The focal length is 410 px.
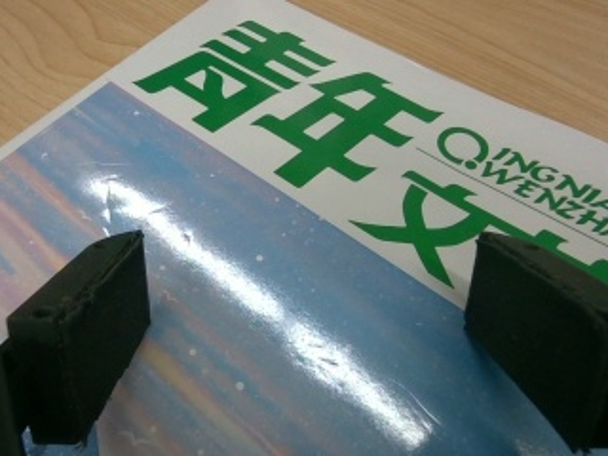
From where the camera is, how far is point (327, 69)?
146 millimetres

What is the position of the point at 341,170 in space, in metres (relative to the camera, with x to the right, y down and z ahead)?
(0.011, -0.017, 0.125)

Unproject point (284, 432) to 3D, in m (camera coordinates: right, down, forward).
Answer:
(-0.004, 0.044, 0.089)

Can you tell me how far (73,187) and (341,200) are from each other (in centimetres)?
7.9

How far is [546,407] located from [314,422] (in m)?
0.044

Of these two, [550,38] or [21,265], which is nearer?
[21,265]

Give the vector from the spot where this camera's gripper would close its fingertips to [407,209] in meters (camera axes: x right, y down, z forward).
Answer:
(0.029, -0.014, 0.006)

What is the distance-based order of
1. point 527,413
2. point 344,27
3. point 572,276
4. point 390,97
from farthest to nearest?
point 344,27 → point 390,97 → point 527,413 → point 572,276

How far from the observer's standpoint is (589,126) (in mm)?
162

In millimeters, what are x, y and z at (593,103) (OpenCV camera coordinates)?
(112, -48, 168)

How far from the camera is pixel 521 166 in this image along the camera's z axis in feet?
0.421

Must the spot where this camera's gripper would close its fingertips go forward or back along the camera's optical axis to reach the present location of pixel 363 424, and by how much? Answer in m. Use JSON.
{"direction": "back", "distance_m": 0.022}

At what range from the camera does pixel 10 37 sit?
17.0cm

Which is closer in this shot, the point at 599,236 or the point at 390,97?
the point at 599,236

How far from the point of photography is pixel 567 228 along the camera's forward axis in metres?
0.118

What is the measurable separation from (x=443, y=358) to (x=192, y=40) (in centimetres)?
13.4

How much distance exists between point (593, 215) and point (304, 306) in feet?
0.277

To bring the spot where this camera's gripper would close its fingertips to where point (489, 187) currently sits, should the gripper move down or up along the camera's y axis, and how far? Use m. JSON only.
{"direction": "up", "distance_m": 0.020}

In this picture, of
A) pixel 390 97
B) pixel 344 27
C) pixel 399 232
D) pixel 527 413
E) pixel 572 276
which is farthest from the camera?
pixel 344 27

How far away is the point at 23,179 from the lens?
0.381ft

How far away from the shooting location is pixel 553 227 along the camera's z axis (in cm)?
11.8

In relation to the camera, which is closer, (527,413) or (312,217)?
(527,413)

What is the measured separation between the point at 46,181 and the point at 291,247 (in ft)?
0.249

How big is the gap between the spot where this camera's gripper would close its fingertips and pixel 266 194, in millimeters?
22

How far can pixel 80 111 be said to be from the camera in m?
0.130

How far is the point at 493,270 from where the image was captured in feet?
0.278
